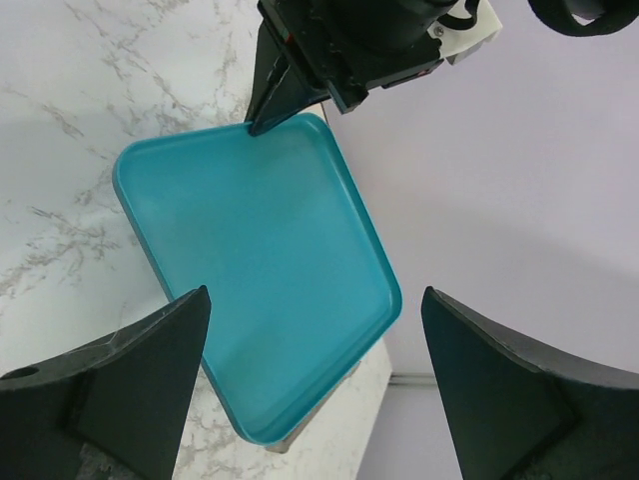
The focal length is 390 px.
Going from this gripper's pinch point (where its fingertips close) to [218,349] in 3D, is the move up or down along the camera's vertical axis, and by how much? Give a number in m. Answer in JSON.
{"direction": "down", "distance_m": 0.041}

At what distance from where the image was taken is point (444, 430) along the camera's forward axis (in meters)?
0.85

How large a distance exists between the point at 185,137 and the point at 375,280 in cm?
18.7

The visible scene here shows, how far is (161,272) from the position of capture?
0.21 meters

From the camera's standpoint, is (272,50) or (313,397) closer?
(272,50)

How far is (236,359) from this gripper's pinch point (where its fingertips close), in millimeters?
102

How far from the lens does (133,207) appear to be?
0.686ft

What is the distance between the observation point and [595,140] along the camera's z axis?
0.67 m

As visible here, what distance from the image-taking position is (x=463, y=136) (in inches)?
29.39

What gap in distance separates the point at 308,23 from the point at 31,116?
10.51 inches

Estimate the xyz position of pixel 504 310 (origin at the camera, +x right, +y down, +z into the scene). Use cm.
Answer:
(40.9, 15.2, 85.0)

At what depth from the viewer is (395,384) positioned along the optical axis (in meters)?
1.02

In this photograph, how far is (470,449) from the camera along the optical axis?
10.1cm

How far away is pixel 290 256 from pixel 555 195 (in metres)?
0.65

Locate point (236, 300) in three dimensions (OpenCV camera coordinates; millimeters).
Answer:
(-49, 36, 237)

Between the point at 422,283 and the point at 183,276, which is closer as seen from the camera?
the point at 183,276

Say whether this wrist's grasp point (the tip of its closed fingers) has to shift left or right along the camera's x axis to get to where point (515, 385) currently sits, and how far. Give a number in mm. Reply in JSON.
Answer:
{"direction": "right", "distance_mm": 42}

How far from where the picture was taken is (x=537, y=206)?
0.74m

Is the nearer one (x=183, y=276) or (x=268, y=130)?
(x=183, y=276)

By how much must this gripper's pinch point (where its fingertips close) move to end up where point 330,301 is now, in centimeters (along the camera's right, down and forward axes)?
(1.2, 2.4, 14.1)

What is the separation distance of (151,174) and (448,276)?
76.5 cm

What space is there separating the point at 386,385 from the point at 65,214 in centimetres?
82.4

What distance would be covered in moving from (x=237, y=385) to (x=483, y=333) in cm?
16.5

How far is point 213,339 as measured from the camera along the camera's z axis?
0.22 meters

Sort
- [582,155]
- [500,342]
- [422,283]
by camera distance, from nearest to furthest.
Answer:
[500,342]
[582,155]
[422,283]

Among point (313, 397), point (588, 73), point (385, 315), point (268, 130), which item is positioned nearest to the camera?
point (313, 397)

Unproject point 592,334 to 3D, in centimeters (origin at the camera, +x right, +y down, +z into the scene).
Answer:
(56.7, 19.3, 79.7)
